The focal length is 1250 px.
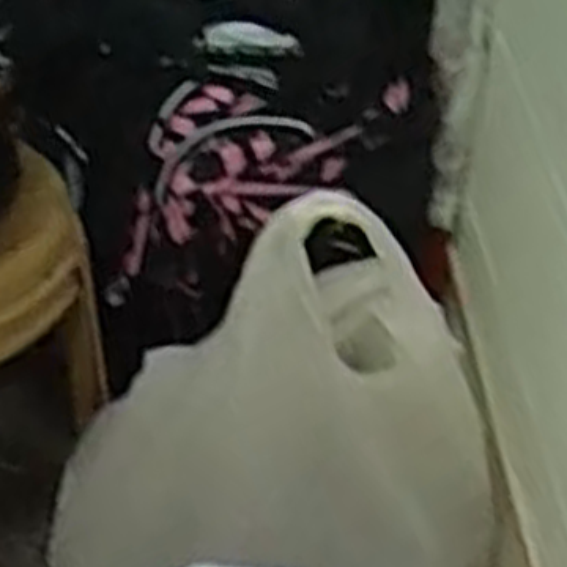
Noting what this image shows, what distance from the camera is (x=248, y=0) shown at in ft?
4.84

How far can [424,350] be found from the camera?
1.15 metres

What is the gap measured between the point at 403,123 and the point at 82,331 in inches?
17.81

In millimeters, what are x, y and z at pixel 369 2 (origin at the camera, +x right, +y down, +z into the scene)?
(99, -324, 1429)

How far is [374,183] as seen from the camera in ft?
4.81

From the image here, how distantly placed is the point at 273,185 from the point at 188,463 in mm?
355

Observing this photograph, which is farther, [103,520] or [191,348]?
[103,520]

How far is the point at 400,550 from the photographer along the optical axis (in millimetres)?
1240

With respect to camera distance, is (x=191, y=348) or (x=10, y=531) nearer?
(x=191, y=348)

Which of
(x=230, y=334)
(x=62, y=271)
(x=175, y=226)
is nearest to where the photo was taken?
(x=230, y=334)

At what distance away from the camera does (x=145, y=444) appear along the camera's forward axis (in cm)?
124.0

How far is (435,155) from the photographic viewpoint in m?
1.46

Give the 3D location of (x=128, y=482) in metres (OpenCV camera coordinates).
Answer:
(-0.157, 0.202, 1.265)

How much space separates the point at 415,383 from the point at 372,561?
0.665 ft

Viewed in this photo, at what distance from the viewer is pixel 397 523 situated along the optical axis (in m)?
1.23

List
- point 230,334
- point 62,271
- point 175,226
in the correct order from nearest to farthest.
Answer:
point 230,334
point 62,271
point 175,226

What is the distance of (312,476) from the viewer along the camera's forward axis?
1.22 metres

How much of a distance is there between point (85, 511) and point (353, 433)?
302 mm

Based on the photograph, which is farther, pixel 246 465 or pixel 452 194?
pixel 452 194

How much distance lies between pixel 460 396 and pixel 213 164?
0.40m

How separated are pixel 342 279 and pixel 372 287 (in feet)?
0.09

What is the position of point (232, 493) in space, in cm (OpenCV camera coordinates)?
(-5.1, 20.9, 124.7)

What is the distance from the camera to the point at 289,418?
3.915 feet
